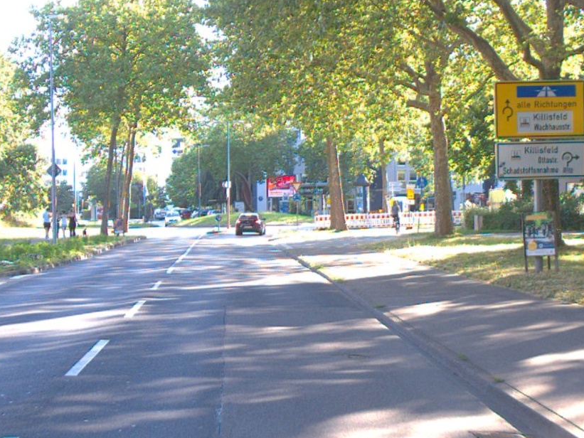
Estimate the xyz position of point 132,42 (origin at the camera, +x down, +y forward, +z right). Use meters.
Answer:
(-9.95, 67.61, -9.42)

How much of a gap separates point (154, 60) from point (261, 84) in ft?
59.7

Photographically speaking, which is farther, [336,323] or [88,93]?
[88,93]

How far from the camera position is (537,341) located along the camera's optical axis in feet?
42.5

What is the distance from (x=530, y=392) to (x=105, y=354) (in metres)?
4.65

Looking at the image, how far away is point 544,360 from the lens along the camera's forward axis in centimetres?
1138

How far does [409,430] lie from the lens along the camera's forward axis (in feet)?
27.0

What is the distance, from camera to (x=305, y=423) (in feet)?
27.4

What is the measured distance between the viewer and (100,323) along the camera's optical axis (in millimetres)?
15612

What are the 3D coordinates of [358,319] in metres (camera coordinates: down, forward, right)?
(1.39, 16.71, 0.95)

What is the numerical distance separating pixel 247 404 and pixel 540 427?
2.24m

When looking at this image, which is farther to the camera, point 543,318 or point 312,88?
point 312,88

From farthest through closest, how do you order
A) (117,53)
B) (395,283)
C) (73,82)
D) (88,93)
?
(117,53)
(73,82)
(88,93)
(395,283)

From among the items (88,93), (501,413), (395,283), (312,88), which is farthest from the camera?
(88,93)

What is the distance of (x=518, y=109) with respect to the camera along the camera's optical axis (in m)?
24.1

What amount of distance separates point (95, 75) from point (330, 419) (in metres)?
54.9

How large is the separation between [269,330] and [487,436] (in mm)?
7005

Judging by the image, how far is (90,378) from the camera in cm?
1026

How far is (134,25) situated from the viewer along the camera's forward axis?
6032 cm

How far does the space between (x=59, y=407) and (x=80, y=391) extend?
2.26 ft

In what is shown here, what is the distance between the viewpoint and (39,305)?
62.9 ft

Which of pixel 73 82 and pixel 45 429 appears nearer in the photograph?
pixel 45 429

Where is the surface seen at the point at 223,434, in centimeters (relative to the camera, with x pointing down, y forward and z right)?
(140, 780, -47)
